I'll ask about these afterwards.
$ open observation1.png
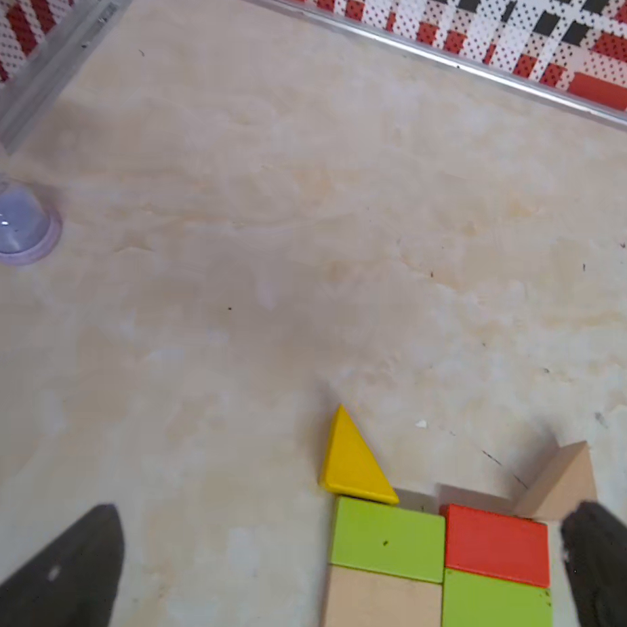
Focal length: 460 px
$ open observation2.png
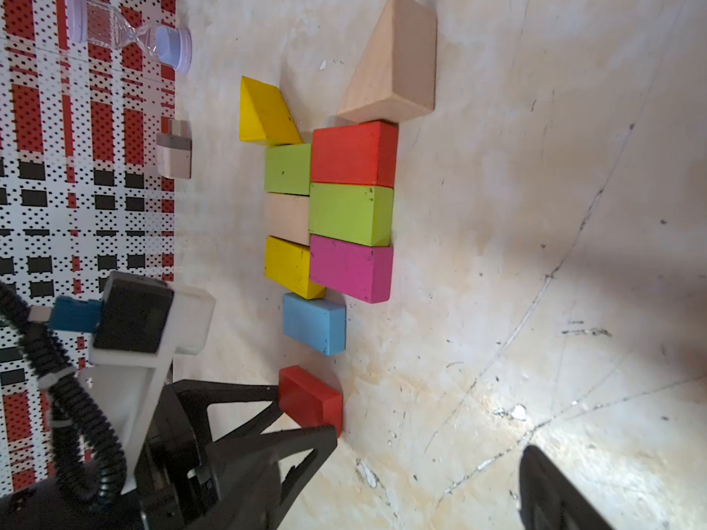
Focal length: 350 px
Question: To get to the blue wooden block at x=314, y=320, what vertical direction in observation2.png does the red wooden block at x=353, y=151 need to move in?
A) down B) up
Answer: A)

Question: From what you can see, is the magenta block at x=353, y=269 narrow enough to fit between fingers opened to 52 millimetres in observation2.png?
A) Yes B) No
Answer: A)

